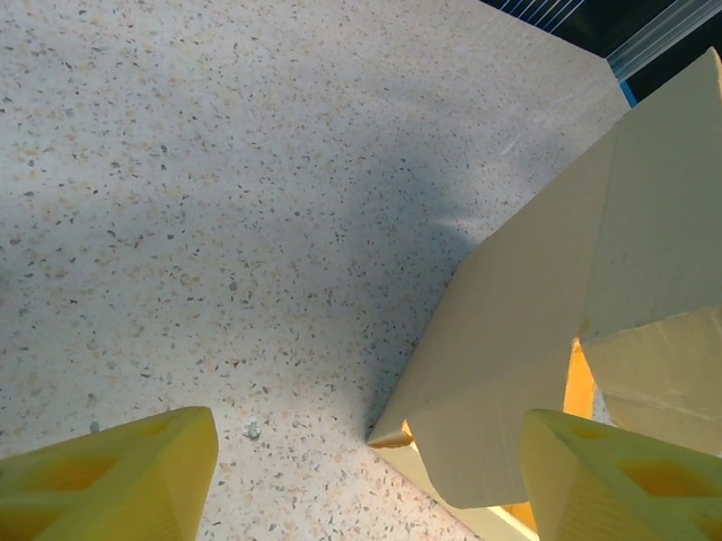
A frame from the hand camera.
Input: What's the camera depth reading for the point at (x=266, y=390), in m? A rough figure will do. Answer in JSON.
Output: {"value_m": 0.21}
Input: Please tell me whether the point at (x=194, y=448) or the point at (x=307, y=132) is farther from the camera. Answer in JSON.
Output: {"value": "point at (x=307, y=132)"}
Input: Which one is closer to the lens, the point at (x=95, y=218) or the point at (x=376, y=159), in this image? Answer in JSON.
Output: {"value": "point at (x=95, y=218)"}
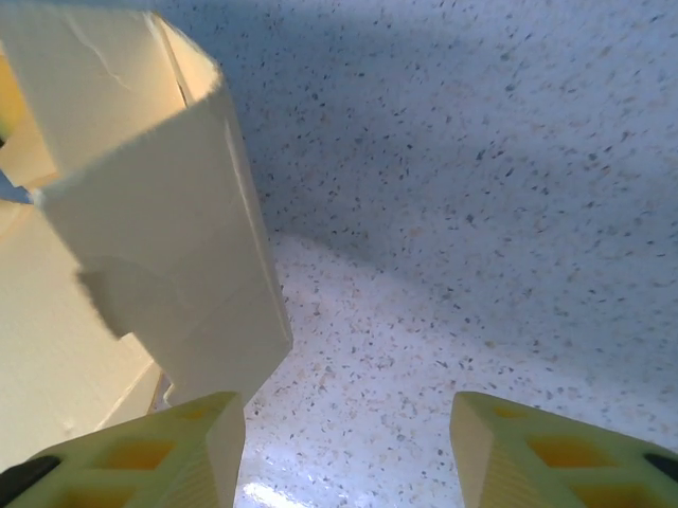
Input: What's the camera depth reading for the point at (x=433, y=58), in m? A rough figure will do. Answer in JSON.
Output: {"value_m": 0.22}
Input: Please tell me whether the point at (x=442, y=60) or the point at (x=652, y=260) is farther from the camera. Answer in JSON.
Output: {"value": "point at (x=442, y=60)"}
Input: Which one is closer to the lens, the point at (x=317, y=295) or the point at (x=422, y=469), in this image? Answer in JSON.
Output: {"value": "point at (x=422, y=469)"}
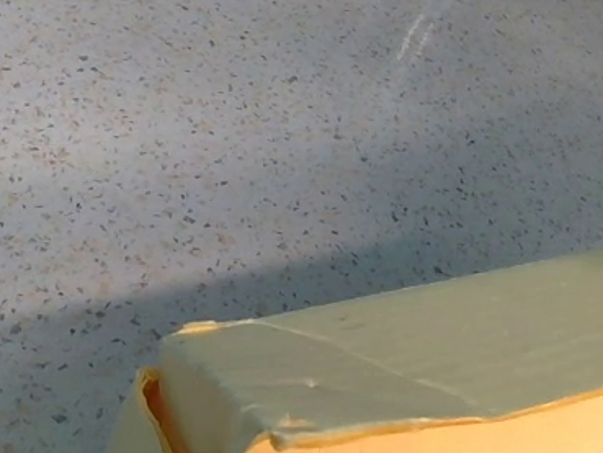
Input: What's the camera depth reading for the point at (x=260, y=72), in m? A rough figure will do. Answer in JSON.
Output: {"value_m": 0.34}
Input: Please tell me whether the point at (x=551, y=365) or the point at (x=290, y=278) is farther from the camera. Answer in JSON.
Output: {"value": "point at (x=290, y=278)"}
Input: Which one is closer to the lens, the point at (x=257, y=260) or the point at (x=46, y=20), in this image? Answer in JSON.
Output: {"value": "point at (x=257, y=260)"}
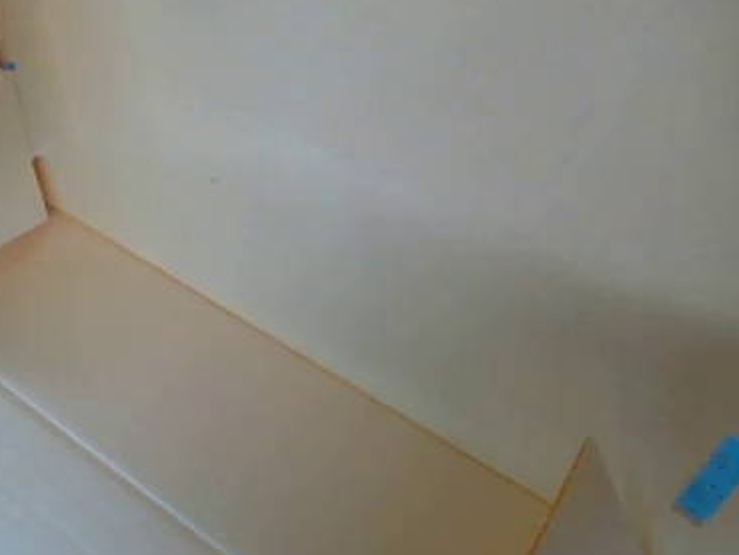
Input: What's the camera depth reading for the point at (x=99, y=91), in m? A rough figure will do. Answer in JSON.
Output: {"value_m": 0.14}
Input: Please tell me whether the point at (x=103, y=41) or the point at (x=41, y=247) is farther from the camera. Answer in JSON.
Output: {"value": "point at (x=41, y=247)"}
